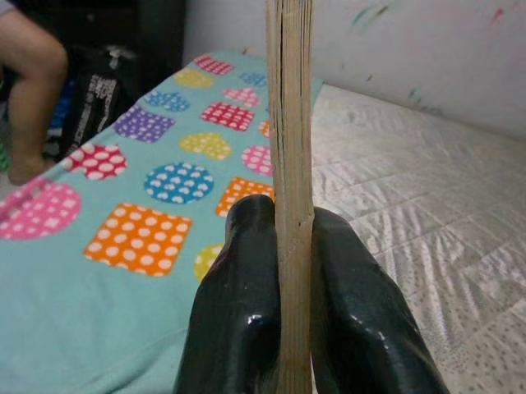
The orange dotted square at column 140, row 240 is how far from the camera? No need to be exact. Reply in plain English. 21 in, roughly.
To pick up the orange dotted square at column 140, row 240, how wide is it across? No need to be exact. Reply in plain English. About 5 in, judging by the image.
